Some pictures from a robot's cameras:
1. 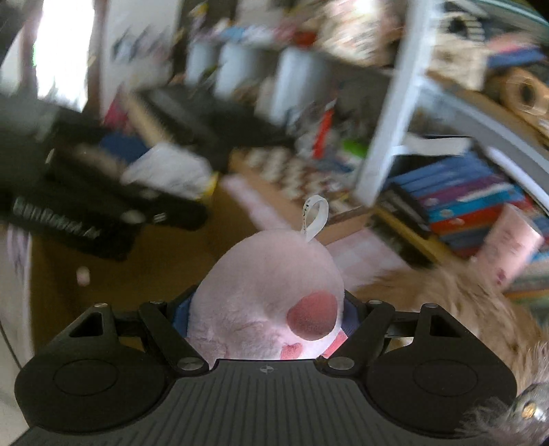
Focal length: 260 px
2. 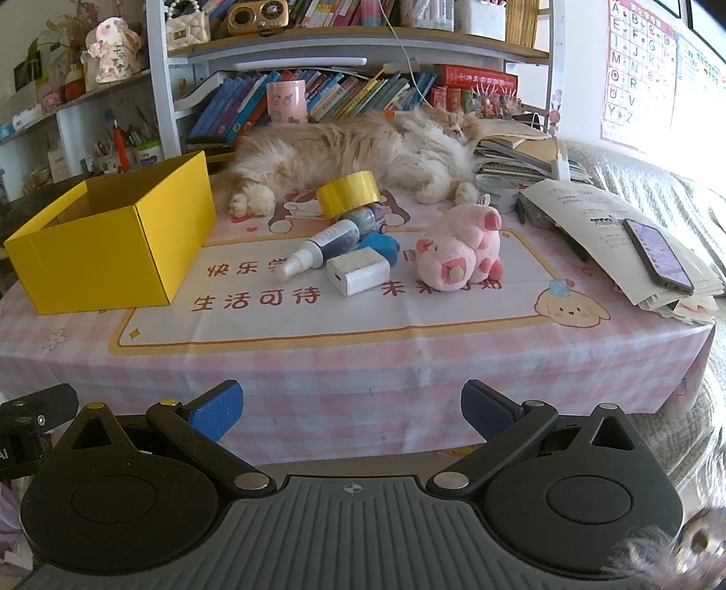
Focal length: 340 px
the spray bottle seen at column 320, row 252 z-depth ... 36 centimetres
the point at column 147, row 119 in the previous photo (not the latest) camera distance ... 72 centimetres
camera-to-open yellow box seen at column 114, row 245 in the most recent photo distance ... 27 centimetres
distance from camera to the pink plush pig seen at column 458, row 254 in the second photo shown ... 31 centimetres
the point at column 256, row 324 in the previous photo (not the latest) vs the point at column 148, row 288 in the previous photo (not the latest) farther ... the point at column 148, row 288 in the previous photo (not the latest)
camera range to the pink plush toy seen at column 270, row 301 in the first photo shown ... 10 centimetres
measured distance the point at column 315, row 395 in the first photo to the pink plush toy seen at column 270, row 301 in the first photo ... 5 centimetres
